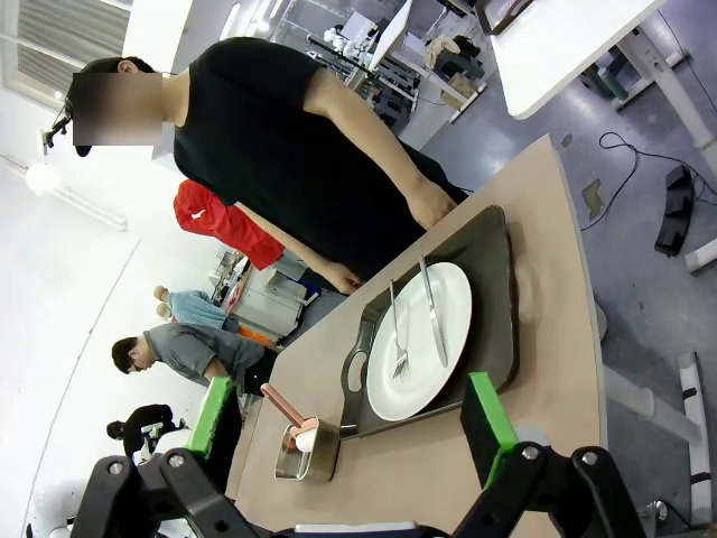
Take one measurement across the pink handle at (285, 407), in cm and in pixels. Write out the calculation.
Actual span ≈ 10.9 cm
Edge pixels: (262, 385), (302, 424)
Span in the image = sqrt((302 - 262)^2 + (424 - 385)^2) = 56 px
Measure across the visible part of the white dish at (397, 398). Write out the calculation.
Actual span ≈ 25.3 cm
Edge pixels: (384, 418), (455, 264)
Span in the image = sqrt((455 - 384)^2 + (418 - 264)^2) = 170 px
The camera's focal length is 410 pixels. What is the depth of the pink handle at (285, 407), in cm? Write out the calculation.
Depth = focal length * actual span / span in the image = 410 * 10.9 / 56 = 79.8 cm
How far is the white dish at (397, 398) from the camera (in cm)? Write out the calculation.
Depth = focal length * actual span / span in the image = 410 * 25.3 / 170 = 61.0 cm
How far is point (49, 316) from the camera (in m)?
3.745
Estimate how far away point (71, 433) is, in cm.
339.8
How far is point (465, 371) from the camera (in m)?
0.500
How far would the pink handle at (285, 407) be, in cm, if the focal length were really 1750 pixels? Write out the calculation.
Depth = focal length * actual span / span in the image = 1750 * 10.9 / 56 = 340.6 cm
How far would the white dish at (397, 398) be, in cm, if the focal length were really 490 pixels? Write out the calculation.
Depth = focal length * actual span / span in the image = 490 * 25.3 / 170 = 72.9 cm
